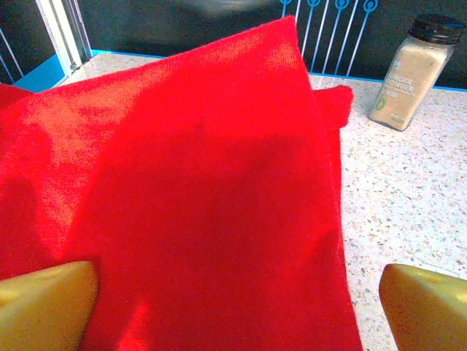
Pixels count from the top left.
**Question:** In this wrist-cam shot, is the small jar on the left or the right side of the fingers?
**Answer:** right

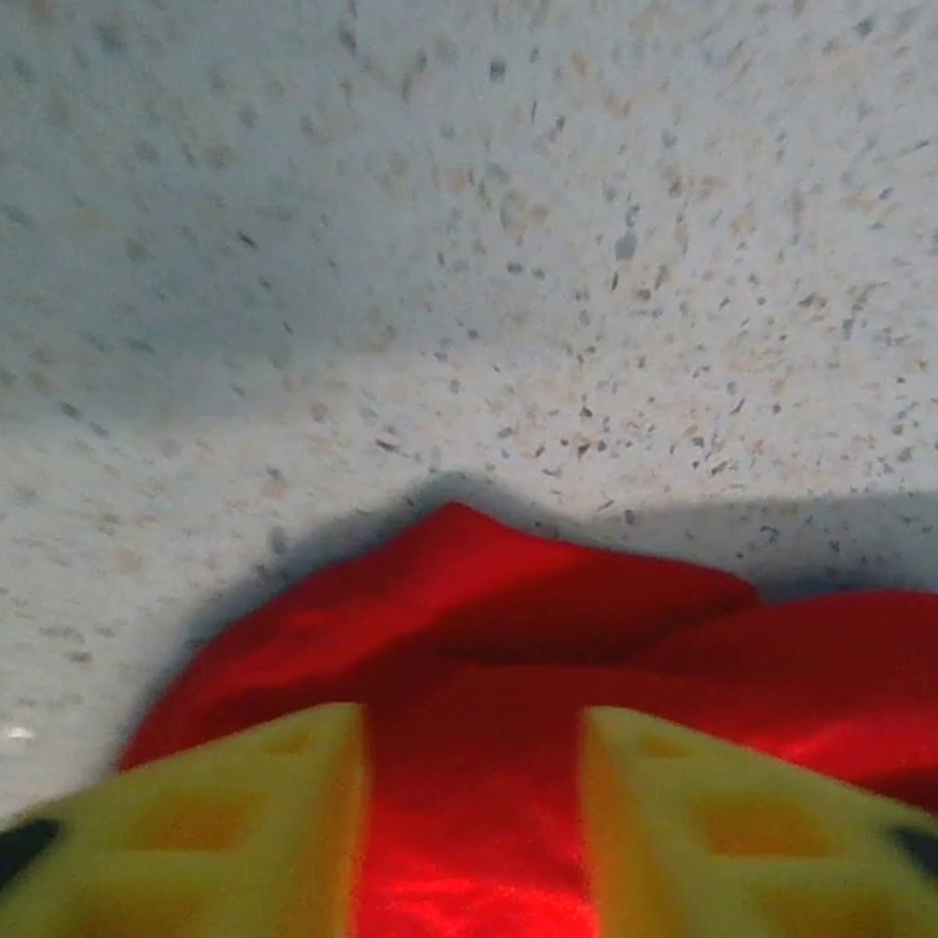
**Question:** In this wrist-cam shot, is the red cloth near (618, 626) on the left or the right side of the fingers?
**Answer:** right

